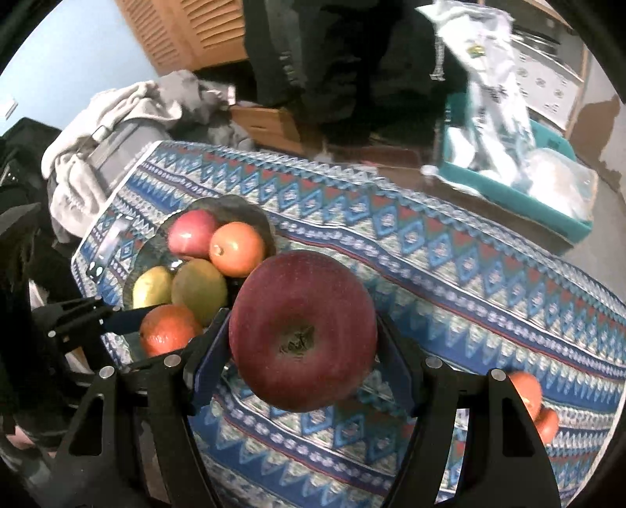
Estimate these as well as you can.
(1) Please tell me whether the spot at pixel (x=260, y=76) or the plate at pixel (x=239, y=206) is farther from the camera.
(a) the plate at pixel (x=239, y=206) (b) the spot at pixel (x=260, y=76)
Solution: b
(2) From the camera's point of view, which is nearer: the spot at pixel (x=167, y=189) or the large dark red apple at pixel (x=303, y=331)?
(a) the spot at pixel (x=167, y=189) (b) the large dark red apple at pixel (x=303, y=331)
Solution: b
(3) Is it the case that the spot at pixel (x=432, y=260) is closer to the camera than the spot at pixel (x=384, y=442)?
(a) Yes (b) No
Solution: b
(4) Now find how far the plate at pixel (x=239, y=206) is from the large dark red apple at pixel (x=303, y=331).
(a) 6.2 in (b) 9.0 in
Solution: b
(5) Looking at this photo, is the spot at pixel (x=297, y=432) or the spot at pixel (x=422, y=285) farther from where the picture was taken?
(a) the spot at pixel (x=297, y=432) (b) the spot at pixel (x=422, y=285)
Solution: b
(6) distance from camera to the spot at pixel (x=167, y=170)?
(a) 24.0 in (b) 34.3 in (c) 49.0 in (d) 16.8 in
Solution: d
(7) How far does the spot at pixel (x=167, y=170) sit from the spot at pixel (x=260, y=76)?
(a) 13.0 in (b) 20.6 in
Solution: a
